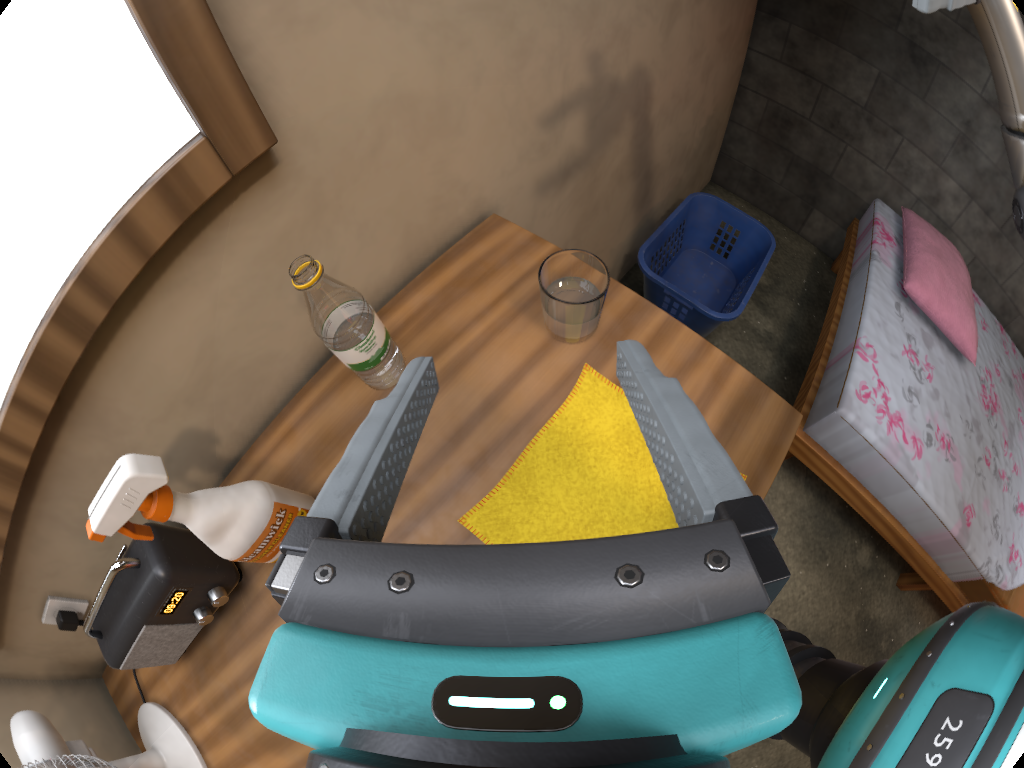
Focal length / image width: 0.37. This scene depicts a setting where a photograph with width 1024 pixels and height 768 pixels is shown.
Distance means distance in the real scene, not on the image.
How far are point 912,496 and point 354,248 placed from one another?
4.416 feet

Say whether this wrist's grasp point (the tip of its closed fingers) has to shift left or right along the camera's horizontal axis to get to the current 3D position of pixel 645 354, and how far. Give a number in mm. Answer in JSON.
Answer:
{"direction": "right", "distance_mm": 47}

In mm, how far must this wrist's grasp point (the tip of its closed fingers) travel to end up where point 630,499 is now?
284

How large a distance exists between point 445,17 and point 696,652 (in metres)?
0.523

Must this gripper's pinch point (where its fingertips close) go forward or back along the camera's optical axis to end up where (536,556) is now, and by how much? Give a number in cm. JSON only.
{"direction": "back", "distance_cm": 11.0}

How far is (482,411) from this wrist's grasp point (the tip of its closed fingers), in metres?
0.283

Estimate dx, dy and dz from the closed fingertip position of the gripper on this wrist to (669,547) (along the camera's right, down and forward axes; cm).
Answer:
(2.0, 3.6, -11.2)

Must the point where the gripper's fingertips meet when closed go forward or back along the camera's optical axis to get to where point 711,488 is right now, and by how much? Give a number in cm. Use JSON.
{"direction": "back", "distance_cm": 9.0}

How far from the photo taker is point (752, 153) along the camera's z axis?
134.0 cm

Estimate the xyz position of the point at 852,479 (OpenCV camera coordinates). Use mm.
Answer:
(943, 265, 731)

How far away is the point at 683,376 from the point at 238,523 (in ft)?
1.702

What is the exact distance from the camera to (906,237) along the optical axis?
77.9cm

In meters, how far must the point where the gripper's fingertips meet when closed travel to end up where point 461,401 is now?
0.294

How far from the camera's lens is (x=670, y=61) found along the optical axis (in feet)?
2.144

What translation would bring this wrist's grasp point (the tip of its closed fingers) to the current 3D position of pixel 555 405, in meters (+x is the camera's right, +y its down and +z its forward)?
(0.045, 0.033, 0.272)

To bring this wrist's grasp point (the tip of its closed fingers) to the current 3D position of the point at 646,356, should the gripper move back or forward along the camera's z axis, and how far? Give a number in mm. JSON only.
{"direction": "back", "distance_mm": 24}

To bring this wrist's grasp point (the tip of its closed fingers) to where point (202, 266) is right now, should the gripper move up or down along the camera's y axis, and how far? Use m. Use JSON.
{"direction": "up", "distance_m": 0.109}

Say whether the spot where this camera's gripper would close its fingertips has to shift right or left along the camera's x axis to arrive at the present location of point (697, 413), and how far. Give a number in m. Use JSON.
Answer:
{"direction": "right", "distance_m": 0.050}

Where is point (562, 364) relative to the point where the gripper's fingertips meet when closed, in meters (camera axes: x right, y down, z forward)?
(0.056, -0.015, 0.292)

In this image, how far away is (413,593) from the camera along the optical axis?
0.053 meters
